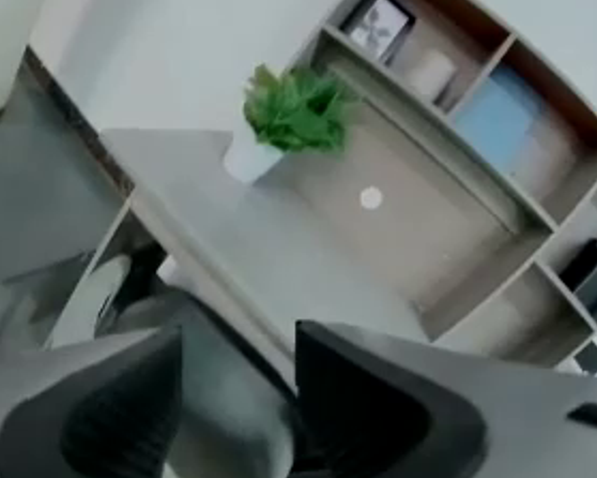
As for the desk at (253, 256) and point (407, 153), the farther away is point (407, 153).
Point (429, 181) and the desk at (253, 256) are 47 cm apart.
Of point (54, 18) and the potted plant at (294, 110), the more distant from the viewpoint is point (54, 18).
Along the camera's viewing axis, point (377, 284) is 74 cm out.
